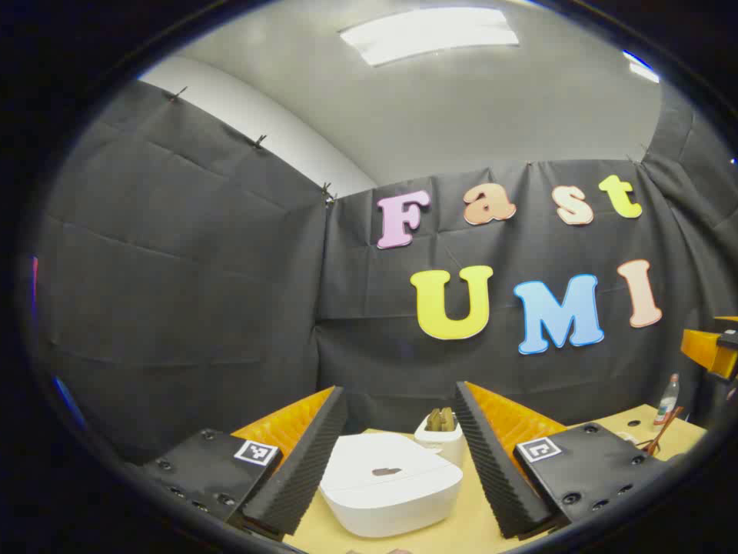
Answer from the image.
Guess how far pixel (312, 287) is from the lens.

135.0cm.

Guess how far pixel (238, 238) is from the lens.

99.1cm.

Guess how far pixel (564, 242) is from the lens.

79.7cm.

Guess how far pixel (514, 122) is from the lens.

169.3cm.

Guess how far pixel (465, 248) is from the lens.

104.5cm.

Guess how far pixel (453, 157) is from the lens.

254.1cm.

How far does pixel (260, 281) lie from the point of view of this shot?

The depth is 106.7cm.

